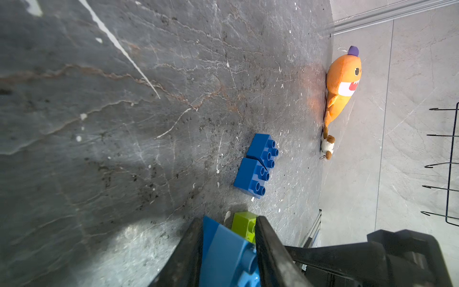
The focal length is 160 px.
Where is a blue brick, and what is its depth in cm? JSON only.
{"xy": [252, 175], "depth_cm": 16.2}
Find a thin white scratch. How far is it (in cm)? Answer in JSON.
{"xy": [102, 27], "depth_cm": 7.7}
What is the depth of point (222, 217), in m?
0.160
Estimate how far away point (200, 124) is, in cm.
12.8
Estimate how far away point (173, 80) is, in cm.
10.7
